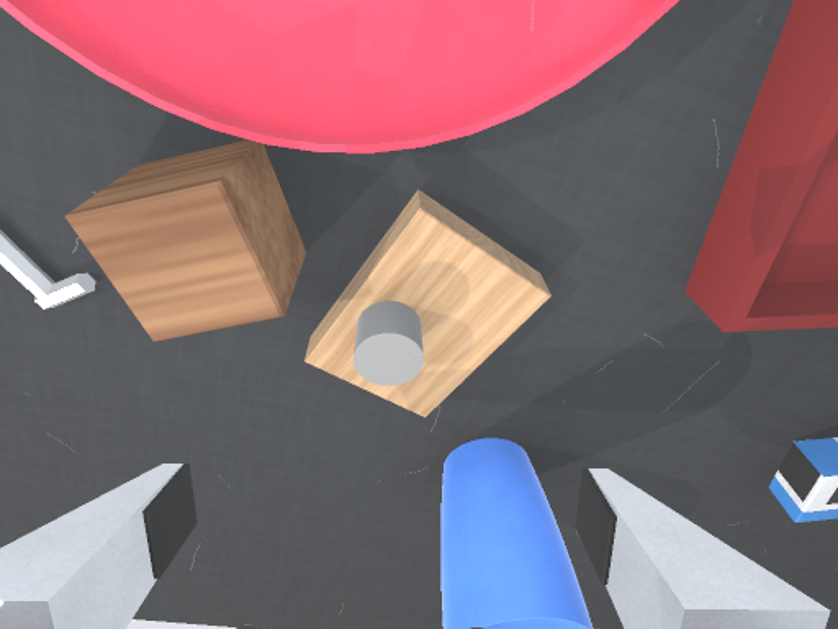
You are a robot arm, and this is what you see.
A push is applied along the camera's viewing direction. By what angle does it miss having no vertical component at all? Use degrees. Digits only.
54
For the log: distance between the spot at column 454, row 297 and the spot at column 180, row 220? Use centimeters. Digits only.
8.4
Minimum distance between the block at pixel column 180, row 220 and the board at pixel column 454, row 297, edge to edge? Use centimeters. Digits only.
1.9
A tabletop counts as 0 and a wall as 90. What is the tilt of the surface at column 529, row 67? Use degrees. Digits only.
42
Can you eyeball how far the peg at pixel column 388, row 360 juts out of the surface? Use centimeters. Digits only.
1.8
